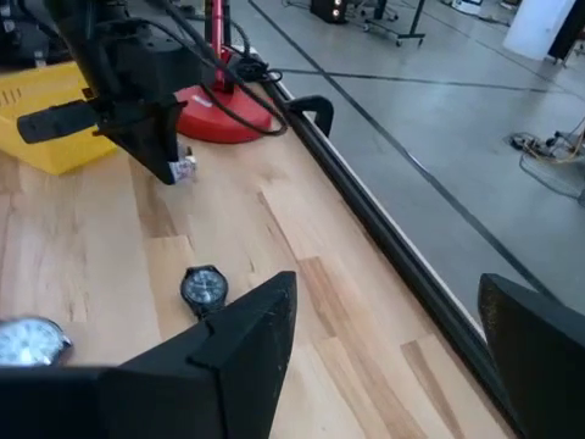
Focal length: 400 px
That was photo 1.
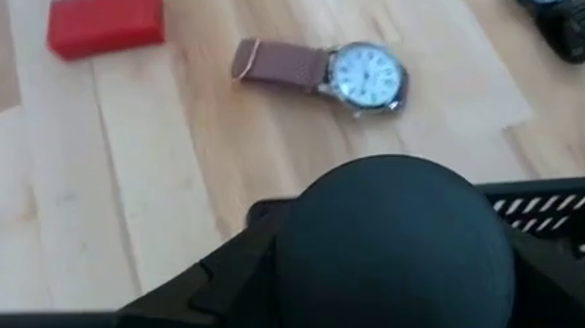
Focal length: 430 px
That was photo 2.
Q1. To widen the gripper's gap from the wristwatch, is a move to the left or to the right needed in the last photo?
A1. left

